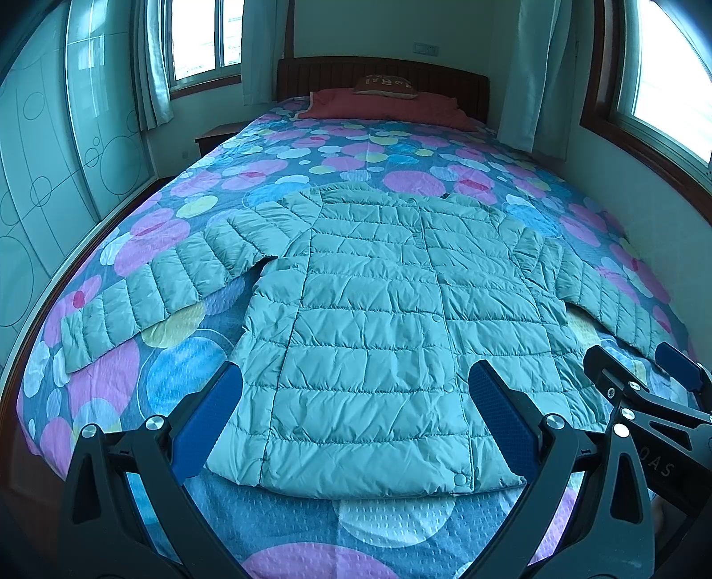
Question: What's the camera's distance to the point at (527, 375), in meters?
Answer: 0.262 meters

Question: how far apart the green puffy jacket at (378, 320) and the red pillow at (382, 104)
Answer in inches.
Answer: 54.6 inches

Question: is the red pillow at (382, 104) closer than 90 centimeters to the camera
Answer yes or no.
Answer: No

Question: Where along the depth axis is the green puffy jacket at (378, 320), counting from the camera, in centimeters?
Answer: 30.9 centimeters

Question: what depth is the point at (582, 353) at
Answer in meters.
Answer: 0.272 meters

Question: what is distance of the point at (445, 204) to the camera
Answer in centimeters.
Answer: 51.9 centimeters

